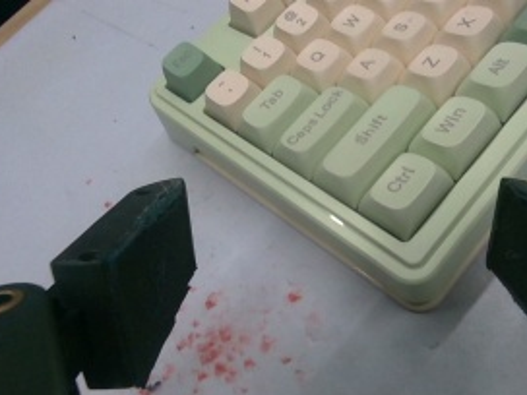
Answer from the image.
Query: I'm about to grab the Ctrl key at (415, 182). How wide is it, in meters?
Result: Approximately 0.022 meters.
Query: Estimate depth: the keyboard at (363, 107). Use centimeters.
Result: Roughly 13.5 centimeters from the viewpoint.
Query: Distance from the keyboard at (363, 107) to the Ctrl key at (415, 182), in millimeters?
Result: Somewhere around 36 millimeters.
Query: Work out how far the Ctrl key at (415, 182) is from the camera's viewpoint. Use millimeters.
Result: The Ctrl key at (415, 182) sits about 114 millimeters away.
